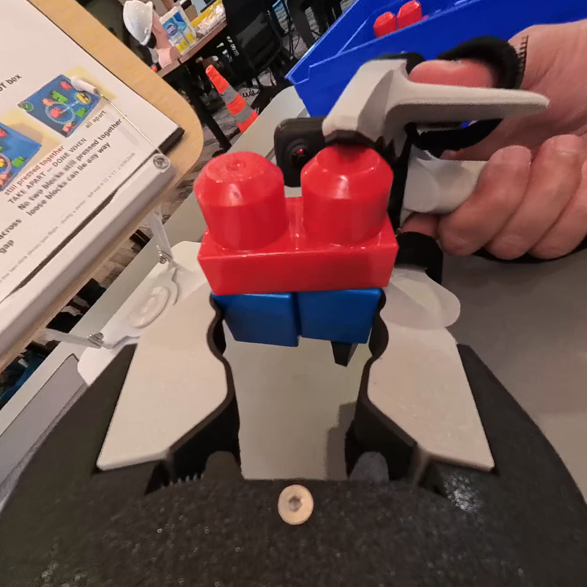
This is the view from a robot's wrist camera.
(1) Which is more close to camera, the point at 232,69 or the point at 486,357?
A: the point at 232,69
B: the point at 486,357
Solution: B
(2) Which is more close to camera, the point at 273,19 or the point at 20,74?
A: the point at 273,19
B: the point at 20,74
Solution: B
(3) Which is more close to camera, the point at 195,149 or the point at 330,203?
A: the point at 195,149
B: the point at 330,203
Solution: B
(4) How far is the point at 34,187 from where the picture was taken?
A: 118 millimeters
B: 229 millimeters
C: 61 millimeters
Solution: B
